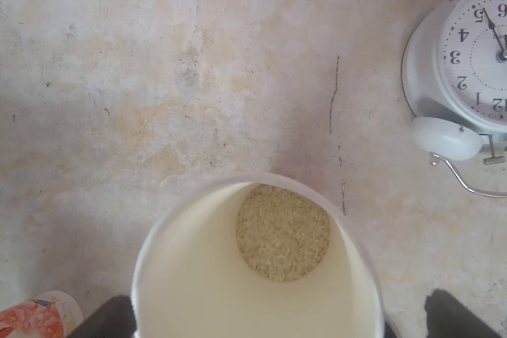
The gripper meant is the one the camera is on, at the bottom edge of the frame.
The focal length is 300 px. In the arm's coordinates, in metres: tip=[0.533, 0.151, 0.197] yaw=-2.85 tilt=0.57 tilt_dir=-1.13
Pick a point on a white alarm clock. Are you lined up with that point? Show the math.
White alarm clock: pixel (497, 51)
Where the gripper would land: (296, 230)
Offset right in the picture ≈ 0.145 m
Offset up in the picture ≈ 0.129 m
Picture right, in the arm's axes = (cos(yaw), sin(yaw)) = (cos(-2.85), sin(-2.85)) = (-0.958, -0.287)
Picture up, in the arm's axes = (-sin(yaw), cos(yaw)) = (0.287, -0.958)
Move = offset right × picture right + offset up × picture up = 0.145 × (-0.958, -0.287) + 0.129 × (0.287, -0.958) = (-0.102, -0.165) m
Goal = tip + move = (0.533, 0.151) + (-0.102, -0.165) = (0.431, -0.014) m
Length of the move = √((-0.102)² + (-0.165)²) = 0.194 m
Lined up (within 0.02 m)? 0.194 ≥ 0.02, so no
